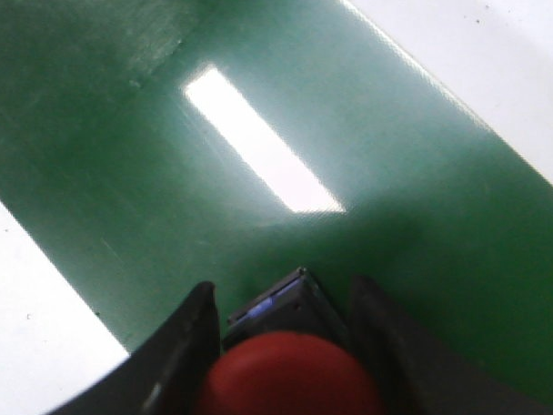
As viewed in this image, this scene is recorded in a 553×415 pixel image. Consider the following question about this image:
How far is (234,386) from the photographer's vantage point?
0.095 meters

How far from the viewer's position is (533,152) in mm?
221

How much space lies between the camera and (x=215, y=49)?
17.0cm

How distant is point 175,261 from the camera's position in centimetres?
16.8

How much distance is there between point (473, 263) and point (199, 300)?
0.096 metres

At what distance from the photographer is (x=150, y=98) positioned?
173 millimetres

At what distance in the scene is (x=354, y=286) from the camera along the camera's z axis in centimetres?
12.0

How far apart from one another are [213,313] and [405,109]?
0.328 feet

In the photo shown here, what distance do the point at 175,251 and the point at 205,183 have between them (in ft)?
0.091

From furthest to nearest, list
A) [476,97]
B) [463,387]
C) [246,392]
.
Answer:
[476,97] → [246,392] → [463,387]

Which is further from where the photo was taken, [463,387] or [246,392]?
[246,392]

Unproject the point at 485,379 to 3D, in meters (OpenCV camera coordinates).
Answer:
(0.033, 0.027, 0.072)

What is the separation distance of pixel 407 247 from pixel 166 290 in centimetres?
8.9

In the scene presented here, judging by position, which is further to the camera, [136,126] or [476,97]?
[476,97]

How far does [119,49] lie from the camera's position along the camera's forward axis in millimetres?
175

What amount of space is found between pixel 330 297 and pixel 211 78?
0.093 meters

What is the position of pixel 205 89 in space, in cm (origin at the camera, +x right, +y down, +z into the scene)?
(-2.7, -4.5, 17.0)

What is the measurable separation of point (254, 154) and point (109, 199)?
59mm

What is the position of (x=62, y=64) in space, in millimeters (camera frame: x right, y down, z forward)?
(-85, -57, 178)

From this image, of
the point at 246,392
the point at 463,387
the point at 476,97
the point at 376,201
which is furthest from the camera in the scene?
the point at 476,97

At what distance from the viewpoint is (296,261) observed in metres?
0.162

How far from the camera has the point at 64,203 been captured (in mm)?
175
